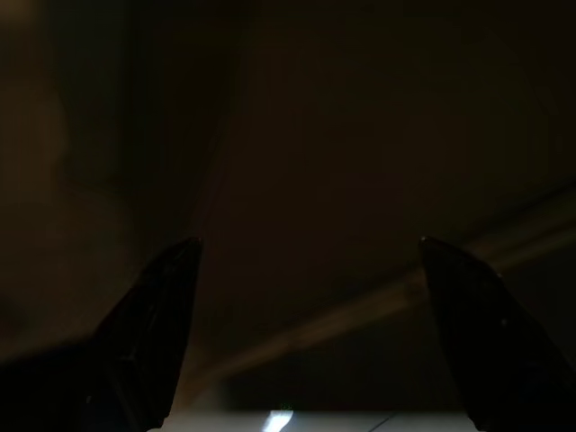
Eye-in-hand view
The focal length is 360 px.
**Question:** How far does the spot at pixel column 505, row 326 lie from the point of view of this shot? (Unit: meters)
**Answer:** Roughly 0.070m

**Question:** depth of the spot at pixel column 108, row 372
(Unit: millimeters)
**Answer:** Roughly 63mm

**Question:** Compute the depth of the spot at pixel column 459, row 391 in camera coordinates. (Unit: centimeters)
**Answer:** Roughly 8.7cm

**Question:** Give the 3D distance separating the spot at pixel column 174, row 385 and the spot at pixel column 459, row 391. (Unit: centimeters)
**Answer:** Roughly 6.9cm

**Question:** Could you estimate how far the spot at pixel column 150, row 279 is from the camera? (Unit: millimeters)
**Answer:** Roughly 82mm

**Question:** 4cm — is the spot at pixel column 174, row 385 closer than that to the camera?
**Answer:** No

